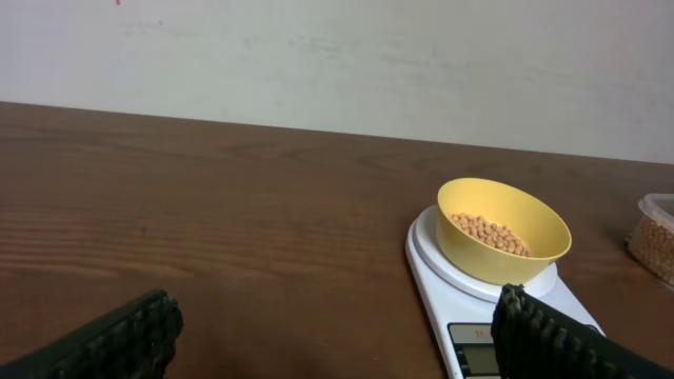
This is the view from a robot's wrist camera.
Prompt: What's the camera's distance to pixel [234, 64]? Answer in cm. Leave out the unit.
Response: 53.8

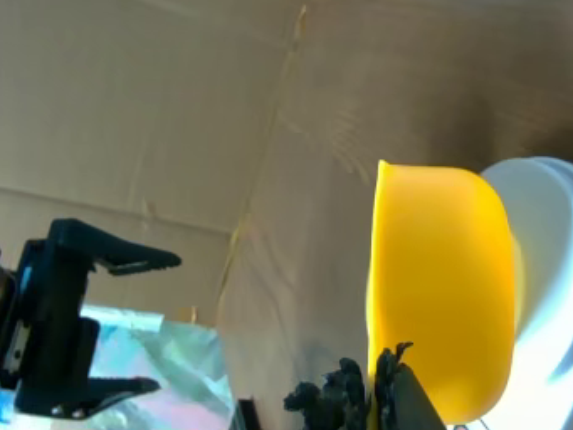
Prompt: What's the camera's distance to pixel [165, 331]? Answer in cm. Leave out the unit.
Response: 117.7

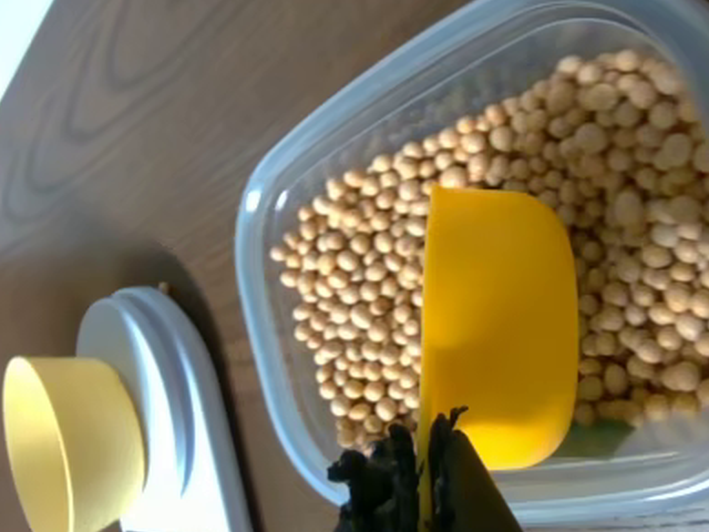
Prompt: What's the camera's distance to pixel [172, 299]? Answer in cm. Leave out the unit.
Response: 40.0

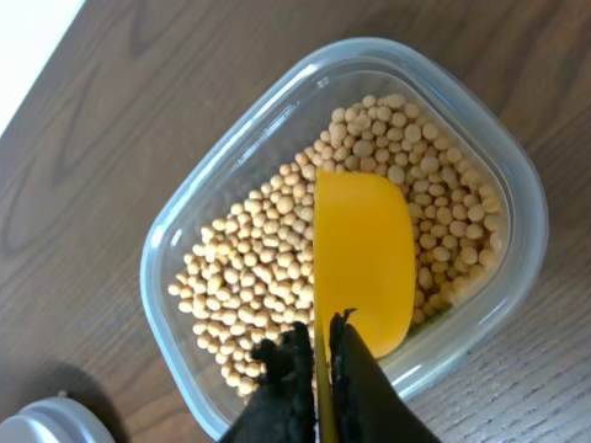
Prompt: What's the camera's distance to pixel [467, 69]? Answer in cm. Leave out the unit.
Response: 19.3

